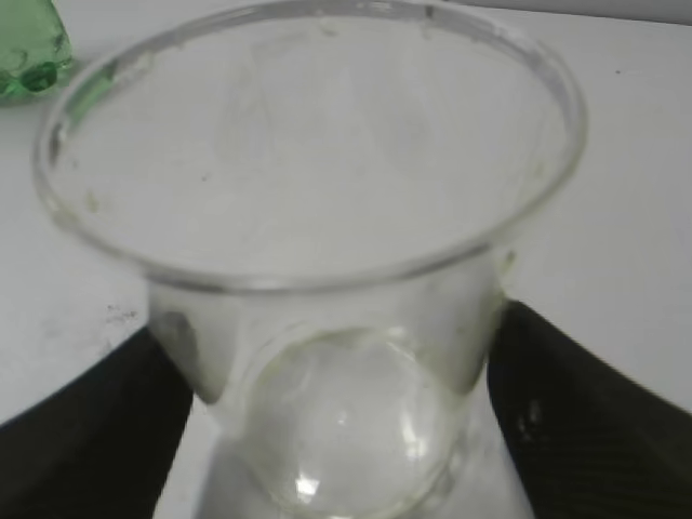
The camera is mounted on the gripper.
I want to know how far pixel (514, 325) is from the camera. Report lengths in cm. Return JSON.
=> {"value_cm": 10.8}
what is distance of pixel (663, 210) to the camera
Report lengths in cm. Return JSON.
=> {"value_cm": 18.9}
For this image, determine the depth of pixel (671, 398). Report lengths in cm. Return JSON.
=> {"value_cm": 13.9}
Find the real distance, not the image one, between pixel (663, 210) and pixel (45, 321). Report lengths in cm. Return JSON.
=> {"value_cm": 20.8}
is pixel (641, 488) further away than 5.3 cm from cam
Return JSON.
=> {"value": true}
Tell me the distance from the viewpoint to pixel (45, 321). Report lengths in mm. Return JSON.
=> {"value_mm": 163}
